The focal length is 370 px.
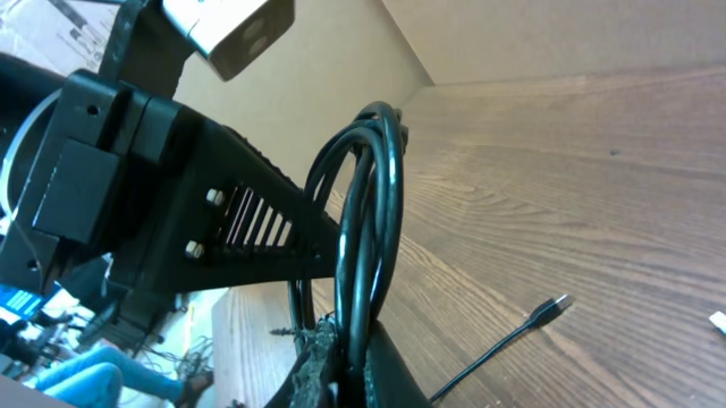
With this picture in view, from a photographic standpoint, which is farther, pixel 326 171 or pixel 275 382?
pixel 275 382

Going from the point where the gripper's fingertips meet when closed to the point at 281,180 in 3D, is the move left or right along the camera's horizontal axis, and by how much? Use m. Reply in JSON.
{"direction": "left", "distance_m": 0.030}

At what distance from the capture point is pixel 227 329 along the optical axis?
2.566 ft

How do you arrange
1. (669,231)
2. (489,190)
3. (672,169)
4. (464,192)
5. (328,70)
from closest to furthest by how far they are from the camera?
(669,231), (672,169), (489,190), (464,192), (328,70)

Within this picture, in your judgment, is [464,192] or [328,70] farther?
[328,70]

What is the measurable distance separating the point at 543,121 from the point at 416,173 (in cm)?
23.7

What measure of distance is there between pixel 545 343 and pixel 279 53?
79.1 cm

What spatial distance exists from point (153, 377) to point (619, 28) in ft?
7.957

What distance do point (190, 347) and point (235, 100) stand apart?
256.1 cm

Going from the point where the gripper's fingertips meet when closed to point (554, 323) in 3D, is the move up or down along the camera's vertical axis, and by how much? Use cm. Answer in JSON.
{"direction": "down", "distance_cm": 8.0}

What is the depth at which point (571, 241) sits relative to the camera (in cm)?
39.4

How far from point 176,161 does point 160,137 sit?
0.043 feet

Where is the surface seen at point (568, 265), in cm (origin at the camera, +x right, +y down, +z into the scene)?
(21.5, 6.6, 37.7)

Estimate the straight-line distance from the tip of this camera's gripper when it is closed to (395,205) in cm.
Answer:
3.5

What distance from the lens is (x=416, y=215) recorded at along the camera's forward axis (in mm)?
614

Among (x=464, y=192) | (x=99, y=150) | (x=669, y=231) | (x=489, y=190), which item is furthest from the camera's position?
(x=464, y=192)

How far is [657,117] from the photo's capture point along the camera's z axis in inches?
16.97

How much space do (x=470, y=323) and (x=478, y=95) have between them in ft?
1.703

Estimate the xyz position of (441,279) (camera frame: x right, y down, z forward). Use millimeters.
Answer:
(106, 101, 480)

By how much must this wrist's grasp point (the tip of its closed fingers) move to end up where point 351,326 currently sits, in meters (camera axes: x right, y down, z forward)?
(-0.002, -0.005, -0.008)

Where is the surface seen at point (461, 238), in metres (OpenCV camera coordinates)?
(0.139, 0.050, 0.508)

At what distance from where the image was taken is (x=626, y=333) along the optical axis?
303 mm

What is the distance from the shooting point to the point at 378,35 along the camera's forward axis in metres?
0.929

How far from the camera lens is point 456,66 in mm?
824

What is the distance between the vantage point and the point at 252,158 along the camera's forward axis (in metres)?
0.135

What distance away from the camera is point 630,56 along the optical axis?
0.503 m

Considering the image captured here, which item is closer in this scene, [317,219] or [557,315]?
[317,219]
